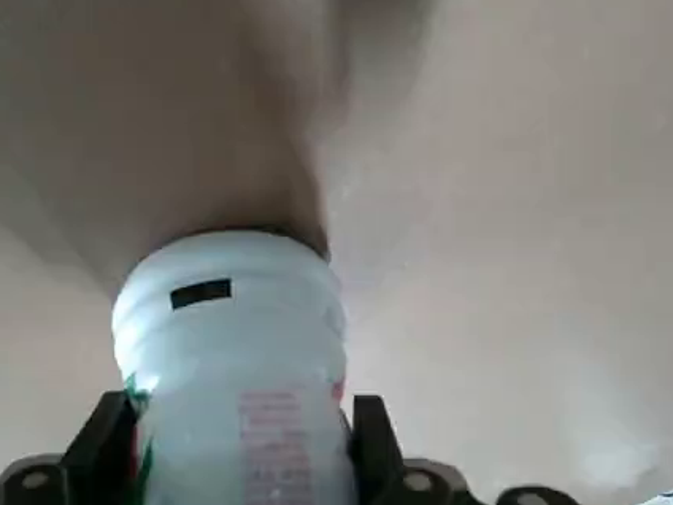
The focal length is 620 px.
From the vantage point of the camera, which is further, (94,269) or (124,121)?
(94,269)

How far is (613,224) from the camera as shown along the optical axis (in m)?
0.19

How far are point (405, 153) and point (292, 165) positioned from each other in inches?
1.01

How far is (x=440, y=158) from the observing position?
0.475 ft

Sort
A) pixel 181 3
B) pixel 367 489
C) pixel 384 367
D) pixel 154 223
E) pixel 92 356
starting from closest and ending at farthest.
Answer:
pixel 181 3
pixel 367 489
pixel 154 223
pixel 92 356
pixel 384 367

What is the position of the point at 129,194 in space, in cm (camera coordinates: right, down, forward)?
(-4.6, -1.3, 13.3)

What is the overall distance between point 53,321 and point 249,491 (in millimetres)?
92

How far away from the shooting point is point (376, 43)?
112 millimetres

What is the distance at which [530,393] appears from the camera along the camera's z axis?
1.064 ft

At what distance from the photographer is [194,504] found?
0.11 meters

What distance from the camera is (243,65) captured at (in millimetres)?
110

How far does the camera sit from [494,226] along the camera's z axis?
0.18m

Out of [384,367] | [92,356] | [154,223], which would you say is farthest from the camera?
[384,367]

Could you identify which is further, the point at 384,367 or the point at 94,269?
the point at 384,367

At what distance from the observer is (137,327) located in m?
0.14

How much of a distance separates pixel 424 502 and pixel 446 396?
207 millimetres

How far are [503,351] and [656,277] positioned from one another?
0.07 metres

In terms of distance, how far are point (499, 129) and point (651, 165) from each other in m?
0.05

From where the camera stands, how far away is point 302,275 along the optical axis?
5.89 inches

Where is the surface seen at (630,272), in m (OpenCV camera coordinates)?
(0.100, 0.006, 0.220)

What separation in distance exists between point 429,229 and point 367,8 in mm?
78

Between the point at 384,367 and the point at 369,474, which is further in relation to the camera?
the point at 384,367

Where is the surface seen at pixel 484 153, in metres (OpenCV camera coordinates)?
(0.034, -0.023, 0.147)
